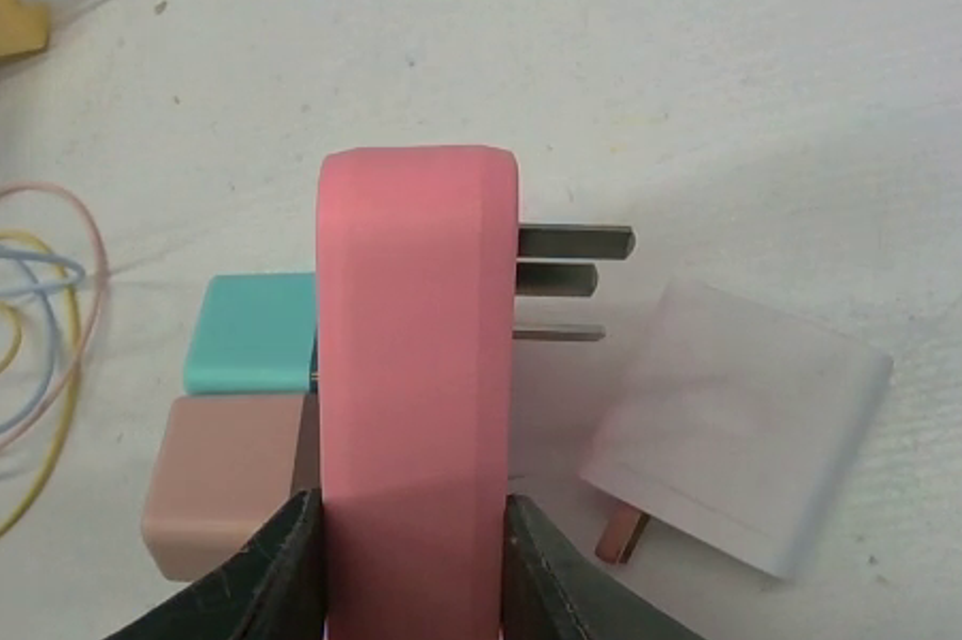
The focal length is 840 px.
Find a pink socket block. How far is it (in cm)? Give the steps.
Location: (417, 231)
Edges: (325, 509), (502, 509)
Apparent span = 502 - 325 = 177 px
Physical span ≈ 2.8 cm
Distance = focal length × physical span / apparent span = 840 × 2.8 / 177 = 13.3 cm
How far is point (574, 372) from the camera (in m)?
0.243
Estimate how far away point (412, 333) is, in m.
0.125
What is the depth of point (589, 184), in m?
0.250
